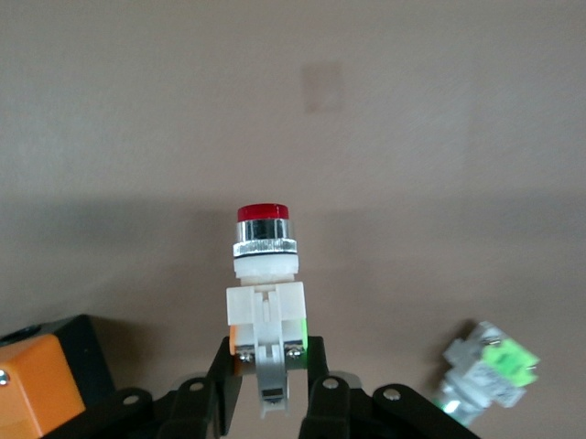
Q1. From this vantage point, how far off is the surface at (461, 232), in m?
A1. ~0.230 m

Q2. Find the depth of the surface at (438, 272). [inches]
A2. ~9.2 in

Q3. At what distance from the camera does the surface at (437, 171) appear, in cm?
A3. ~22.4 cm

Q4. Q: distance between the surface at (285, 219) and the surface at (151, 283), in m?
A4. ~0.124 m

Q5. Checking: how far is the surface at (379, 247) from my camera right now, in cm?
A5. ~23.0 cm

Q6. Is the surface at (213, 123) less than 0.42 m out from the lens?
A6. Yes

